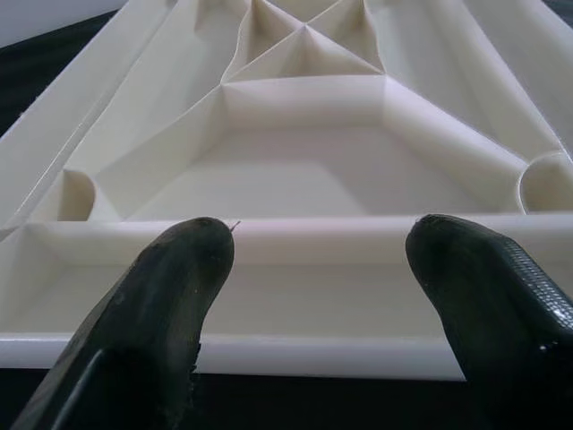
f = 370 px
Tell me the distance from the camera to the spot at pixel (422, 266). Tell me briefly.
Answer:
9.2 cm or so.
Of the two, the spot at pixel (502, 306) and the spot at pixel (210, 220), which one is farther back? Tell me briefly.
Answer:
The spot at pixel (210, 220) lies farther out.
depth from camera for the spot at pixel (497, 405)
Tell me briefly.
Answer:
Approximately 6.3 cm.
Checking: how far is the spot at pixel (68, 168) from my camera right now? Tell me briefly.
Answer:
It's roughly 17.8 cm from the lens.
